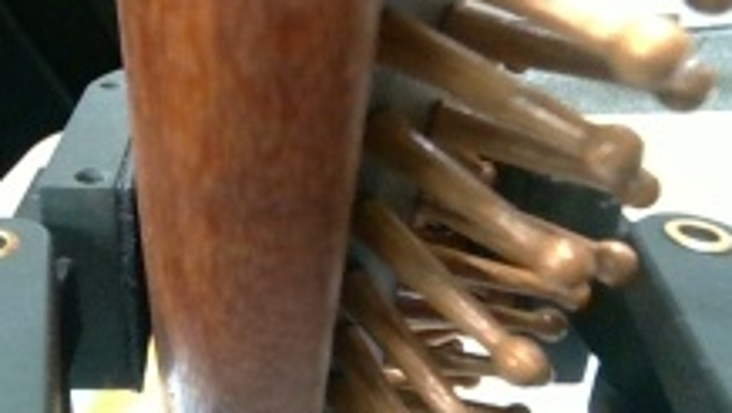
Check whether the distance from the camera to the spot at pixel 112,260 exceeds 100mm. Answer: no
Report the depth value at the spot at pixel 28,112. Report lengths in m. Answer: Looks like 1.157m.
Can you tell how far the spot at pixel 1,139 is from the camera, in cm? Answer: 112.7cm from the camera.
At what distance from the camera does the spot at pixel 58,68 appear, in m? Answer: It's roughly 1.207m from the lens.
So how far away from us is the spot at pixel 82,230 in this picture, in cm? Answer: 7.8cm or so.
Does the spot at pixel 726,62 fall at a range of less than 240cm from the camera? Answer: yes
